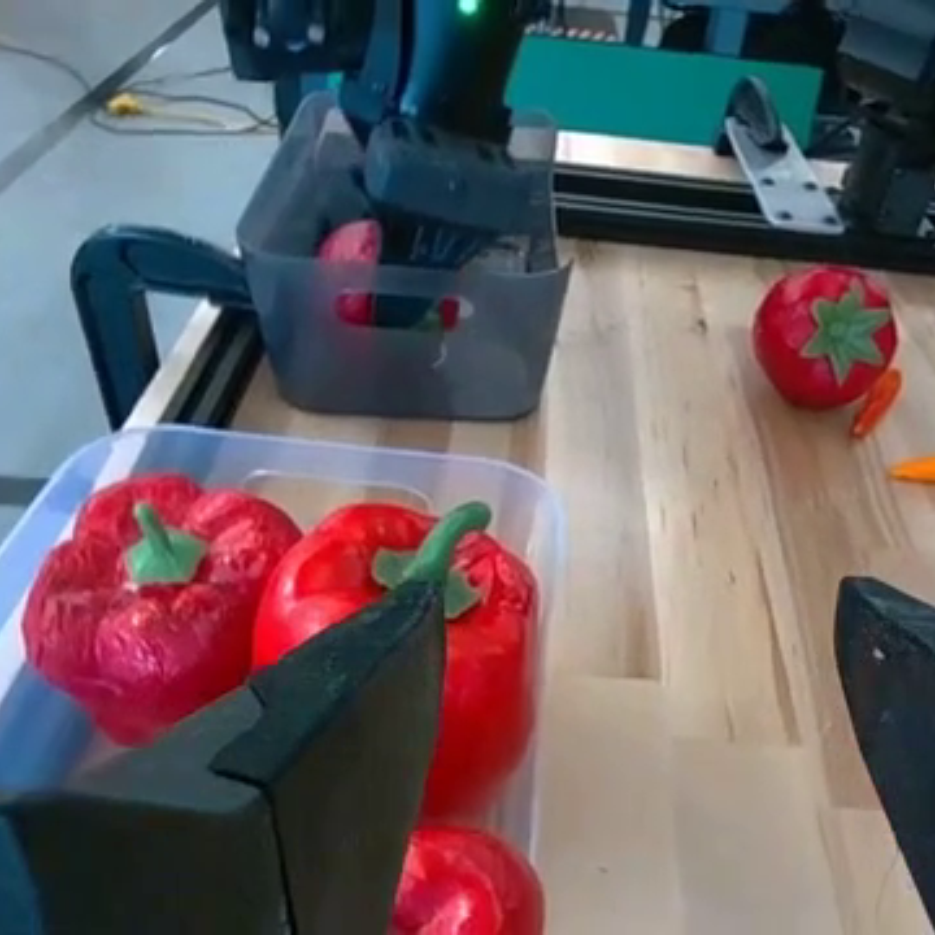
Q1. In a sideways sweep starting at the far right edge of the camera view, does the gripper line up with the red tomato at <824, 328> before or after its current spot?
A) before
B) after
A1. A

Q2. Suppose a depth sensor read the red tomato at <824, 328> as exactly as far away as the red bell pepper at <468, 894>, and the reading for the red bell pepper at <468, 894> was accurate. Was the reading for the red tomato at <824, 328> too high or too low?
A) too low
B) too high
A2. A

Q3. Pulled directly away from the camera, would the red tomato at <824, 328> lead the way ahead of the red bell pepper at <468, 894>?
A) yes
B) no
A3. A

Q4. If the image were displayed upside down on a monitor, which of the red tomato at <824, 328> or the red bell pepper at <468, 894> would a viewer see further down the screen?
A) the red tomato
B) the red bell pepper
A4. A

